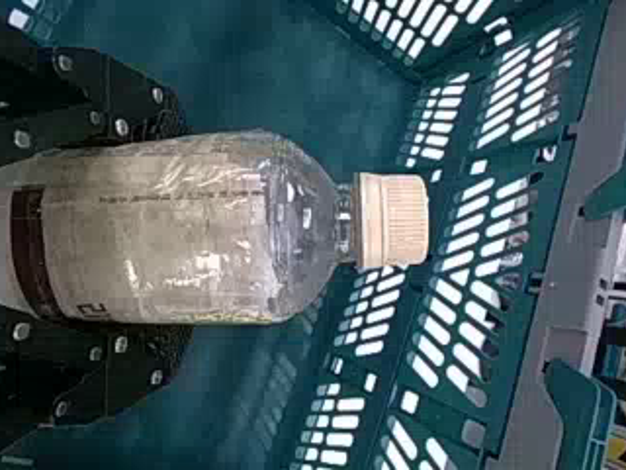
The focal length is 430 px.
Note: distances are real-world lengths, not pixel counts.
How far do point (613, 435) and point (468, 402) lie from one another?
6.432ft

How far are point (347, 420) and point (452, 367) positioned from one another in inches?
4.15

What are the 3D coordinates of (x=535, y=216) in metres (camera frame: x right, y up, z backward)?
(0.130, 0.011, -0.238)

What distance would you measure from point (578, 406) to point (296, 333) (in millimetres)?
243

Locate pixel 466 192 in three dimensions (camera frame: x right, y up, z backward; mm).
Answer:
(112, 31, -300)

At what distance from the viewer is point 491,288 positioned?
0.24 meters

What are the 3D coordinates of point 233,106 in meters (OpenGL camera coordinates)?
(-0.066, 0.108, -0.364)

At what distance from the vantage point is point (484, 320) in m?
0.24

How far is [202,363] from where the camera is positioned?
351 mm

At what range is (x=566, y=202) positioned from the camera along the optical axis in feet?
0.72

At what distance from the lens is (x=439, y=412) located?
247mm

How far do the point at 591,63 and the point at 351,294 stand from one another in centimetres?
25.0

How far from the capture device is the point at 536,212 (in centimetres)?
23.7

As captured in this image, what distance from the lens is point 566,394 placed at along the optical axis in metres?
0.18

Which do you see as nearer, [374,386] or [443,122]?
[374,386]

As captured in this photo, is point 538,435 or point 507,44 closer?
point 538,435

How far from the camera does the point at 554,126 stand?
248 mm

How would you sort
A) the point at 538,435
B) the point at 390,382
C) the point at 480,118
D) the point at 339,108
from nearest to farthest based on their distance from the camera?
the point at 538,435
the point at 390,382
the point at 480,118
the point at 339,108

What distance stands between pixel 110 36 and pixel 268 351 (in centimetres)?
27.7

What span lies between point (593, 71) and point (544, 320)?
6.04 inches

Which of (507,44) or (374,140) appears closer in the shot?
(507,44)

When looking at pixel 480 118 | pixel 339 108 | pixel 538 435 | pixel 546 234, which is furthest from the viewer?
pixel 339 108

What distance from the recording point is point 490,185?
0.925 ft
